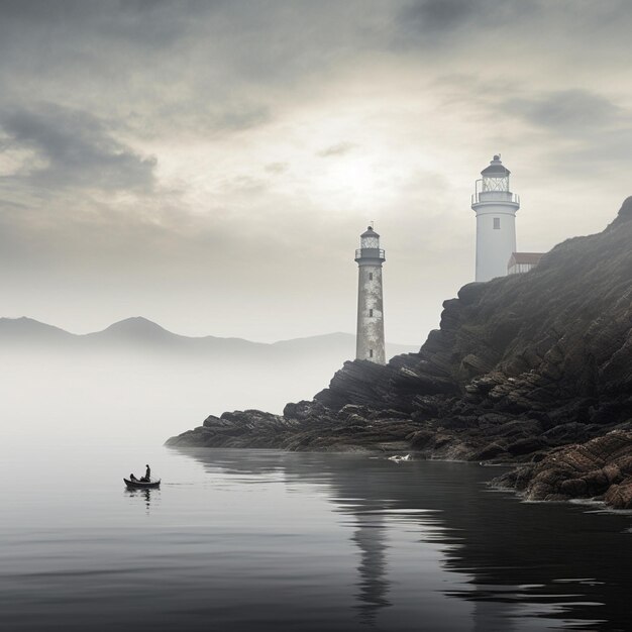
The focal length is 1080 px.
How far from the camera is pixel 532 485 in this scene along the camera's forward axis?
37.4 metres

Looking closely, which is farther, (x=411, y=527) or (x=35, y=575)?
(x=411, y=527)

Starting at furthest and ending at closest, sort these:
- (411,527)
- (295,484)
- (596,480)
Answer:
1. (295,484)
2. (596,480)
3. (411,527)

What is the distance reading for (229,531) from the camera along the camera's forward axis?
2906cm

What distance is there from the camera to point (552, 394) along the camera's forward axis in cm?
6606

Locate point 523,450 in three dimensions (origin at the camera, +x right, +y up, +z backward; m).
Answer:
(11.11, -7.22, -58.00)

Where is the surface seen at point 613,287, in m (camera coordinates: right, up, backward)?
(19.32, 1.87, -70.38)

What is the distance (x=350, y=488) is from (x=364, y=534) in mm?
17242

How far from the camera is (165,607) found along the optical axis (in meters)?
17.1

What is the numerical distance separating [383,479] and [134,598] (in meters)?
32.3

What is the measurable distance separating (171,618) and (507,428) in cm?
5054

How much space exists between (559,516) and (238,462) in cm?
4260

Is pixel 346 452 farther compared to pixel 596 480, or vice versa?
pixel 346 452

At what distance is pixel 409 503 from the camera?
37.0m

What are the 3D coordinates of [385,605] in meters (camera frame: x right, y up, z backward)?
(1.10, -4.59, -17.20)

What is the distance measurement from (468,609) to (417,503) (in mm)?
20349

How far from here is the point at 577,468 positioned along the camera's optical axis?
38.3 m

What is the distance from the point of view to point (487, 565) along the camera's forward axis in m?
21.8

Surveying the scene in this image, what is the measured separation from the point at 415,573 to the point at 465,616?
4.53 m

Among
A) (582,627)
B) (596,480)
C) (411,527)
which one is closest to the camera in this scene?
(582,627)

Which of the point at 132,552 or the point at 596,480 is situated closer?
the point at 132,552

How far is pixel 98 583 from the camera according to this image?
19828 millimetres

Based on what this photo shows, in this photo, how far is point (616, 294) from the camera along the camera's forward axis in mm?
68688
